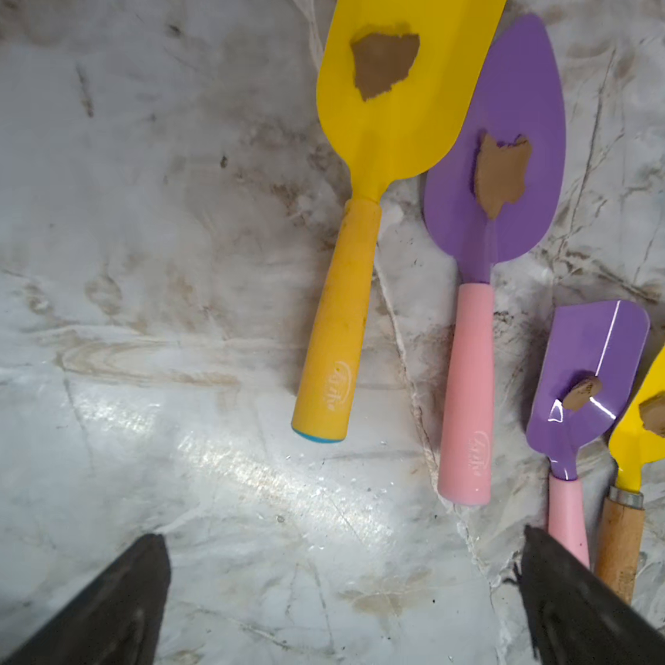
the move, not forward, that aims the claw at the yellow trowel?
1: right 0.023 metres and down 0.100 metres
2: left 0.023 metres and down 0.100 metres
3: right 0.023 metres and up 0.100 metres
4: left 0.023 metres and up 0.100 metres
3
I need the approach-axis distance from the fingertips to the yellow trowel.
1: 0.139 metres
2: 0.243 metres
1
